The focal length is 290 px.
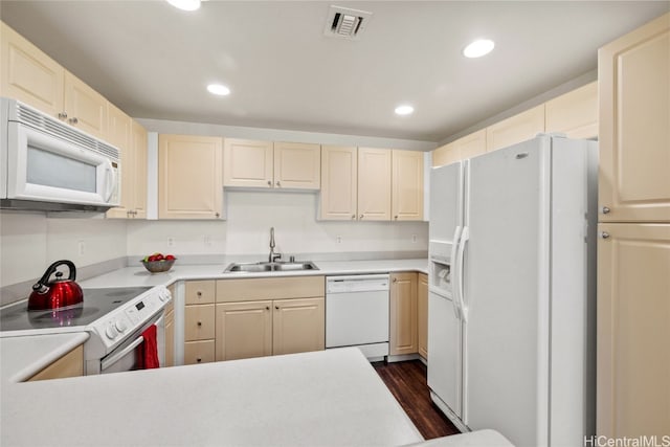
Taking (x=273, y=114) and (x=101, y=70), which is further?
(x=273, y=114)

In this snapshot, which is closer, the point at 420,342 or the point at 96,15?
the point at 96,15

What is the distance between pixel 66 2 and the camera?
134cm

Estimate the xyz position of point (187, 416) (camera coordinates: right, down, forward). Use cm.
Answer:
(-31, 41, 62)

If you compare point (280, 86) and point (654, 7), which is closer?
point (654, 7)

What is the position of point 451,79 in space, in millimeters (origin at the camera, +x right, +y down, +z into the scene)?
(815, -1009, 2021)

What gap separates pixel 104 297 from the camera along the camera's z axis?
1.66m

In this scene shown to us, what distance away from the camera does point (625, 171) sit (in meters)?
1.21

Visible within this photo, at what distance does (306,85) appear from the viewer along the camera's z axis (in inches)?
84.0

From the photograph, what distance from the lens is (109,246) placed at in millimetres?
2492

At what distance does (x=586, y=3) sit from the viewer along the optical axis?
132 centimetres

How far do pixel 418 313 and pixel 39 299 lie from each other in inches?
106

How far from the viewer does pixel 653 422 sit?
113cm

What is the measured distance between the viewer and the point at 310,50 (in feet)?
5.57

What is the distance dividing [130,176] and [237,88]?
42.5 inches

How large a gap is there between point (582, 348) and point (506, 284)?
0.42m

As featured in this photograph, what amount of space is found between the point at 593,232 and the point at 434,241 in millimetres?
876

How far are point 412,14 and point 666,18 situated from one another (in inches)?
37.3

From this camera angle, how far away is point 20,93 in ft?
4.11

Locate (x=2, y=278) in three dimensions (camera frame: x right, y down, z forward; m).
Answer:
(-1.71, 0.28, 1.49)

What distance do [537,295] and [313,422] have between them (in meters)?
1.23

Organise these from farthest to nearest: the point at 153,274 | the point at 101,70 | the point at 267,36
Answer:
the point at 153,274 → the point at 101,70 → the point at 267,36

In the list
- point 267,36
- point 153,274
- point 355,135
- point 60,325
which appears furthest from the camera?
point 355,135
